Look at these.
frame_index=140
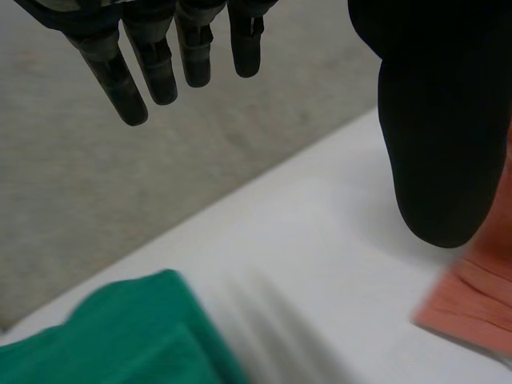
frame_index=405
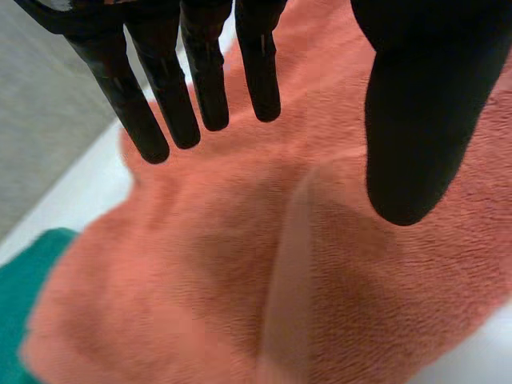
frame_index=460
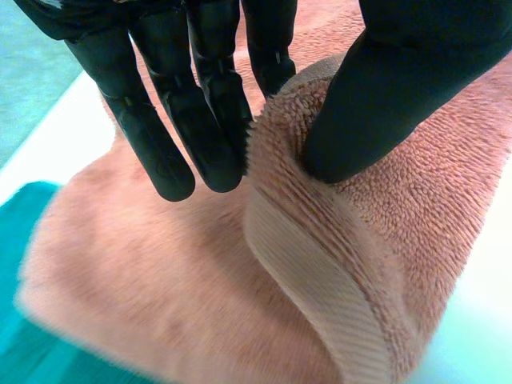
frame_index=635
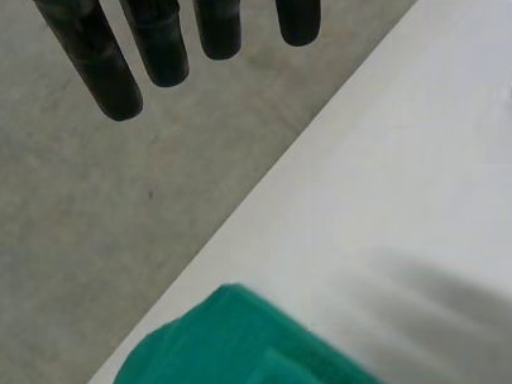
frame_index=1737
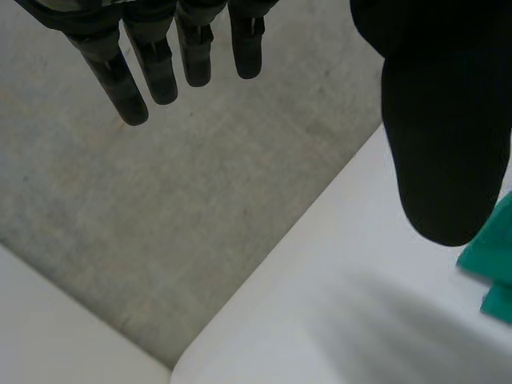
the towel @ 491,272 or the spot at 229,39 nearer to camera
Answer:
the towel @ 491,272
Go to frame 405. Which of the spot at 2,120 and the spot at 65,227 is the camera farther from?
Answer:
the spot at 2,120
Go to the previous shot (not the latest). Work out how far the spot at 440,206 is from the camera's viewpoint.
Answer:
31.2 cm
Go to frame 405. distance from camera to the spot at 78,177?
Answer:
49.3 cm
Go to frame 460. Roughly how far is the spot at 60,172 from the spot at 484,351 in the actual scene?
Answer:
41.4 cm
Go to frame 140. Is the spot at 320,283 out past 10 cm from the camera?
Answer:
yep
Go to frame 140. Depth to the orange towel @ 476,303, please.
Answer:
22.9 cm
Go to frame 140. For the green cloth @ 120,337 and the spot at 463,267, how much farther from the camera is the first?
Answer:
11.5 cm
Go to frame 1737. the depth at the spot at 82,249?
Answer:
62.7 cm
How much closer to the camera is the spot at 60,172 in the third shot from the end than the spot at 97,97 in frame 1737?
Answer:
25.6 cm
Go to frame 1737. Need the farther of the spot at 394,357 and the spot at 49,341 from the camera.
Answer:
the spot at 49,341
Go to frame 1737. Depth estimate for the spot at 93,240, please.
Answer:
62.9 cm
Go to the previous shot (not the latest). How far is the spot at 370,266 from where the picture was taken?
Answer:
32.5 cm
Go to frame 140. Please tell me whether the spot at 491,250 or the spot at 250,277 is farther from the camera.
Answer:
the spot at 250,277
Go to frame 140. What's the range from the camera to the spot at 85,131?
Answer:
60.3 cm
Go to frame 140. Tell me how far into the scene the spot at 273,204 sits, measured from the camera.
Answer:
55.1 cm
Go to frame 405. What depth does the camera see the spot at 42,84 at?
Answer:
52.9 cm
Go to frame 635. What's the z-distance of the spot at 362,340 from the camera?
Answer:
27.9 cm
